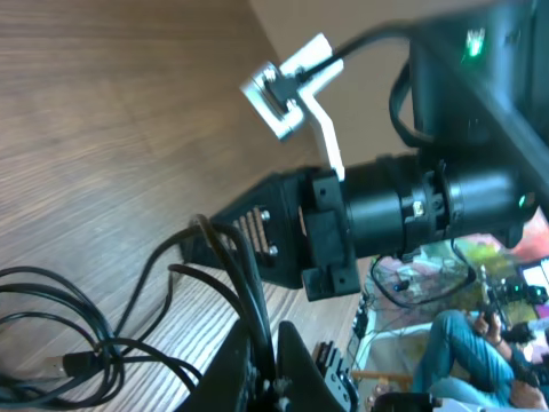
### What depth would a depth sensor at the camera report for the point at 336,60 (centimeters)? Reply in plain English.
The distance from the camera to the point at 336,60 comes out to 19.2 centimetres.

### What depth would a depth sensor at the camera report for the point at 255,39 (centimeters)? Reply in plain English.
The distance from the camera to the point at 255,39 comes out to 72.7 centimetres.

### What depth would a depth sensor at the camera report for the point at 32,334 (centimeters)? Reply in plain English.
The distance from the camera to the point at 32,334 comes out to 25.5 centimetres.

### What depth would a depth sensor at the camera report for the point at 436,331 (centimeters)? Reply in plain English.
The distance from the camera to the point at 436,331 comes out to 164.4 centimetres.

### What depth would a depth sensor at the camera report for the point at 54,329 (centimeters)? Reply in plain English.
The distance from the camera to the point at 54,329 comes out to 26.7 centimetres.

